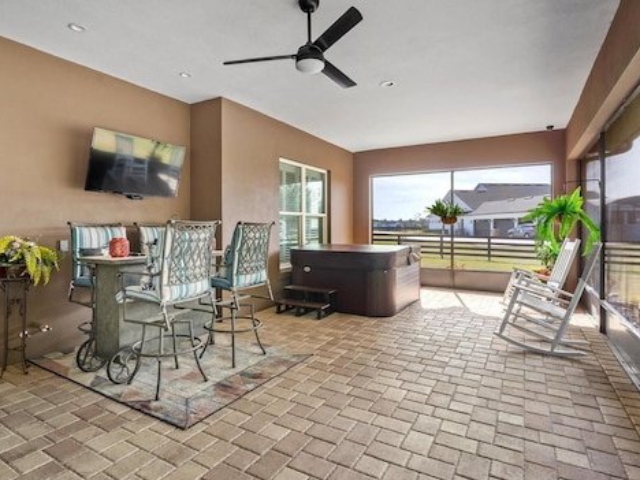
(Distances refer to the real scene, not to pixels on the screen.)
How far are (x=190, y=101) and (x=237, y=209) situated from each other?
1563mm

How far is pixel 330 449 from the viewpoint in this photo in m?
2.12

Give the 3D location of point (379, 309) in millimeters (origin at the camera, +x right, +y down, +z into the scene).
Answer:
(766, 901, 5047)

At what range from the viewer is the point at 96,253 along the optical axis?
3474mm

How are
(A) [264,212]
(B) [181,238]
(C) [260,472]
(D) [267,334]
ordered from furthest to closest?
(A) [264,212] > (D) [267,334] > (B) [181,238] > (C) [260,472]

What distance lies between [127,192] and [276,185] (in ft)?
7.50

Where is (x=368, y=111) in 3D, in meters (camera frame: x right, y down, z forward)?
(0.69, -1.86, 5.45)

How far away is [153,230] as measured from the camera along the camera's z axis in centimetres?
280

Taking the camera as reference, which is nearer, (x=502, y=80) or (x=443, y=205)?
(x=502, y=80)

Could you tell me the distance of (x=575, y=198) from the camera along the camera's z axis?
5155 mm

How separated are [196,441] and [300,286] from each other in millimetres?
3376

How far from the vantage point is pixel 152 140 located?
4.41 meters

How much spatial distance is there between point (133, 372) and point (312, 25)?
310 cm

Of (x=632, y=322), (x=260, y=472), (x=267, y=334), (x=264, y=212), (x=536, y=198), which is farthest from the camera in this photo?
(x=536, y=198)

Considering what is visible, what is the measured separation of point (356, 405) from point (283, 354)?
1097mm

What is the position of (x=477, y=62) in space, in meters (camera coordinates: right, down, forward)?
(1.57, -1.78, 3.81)

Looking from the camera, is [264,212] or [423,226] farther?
[423,226]

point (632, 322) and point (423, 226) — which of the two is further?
point (423, 226)

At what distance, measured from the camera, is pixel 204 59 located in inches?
143

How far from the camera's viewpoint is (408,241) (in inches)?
319

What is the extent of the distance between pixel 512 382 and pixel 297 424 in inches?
69.8

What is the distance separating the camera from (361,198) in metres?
8.41

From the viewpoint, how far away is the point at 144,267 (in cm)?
321
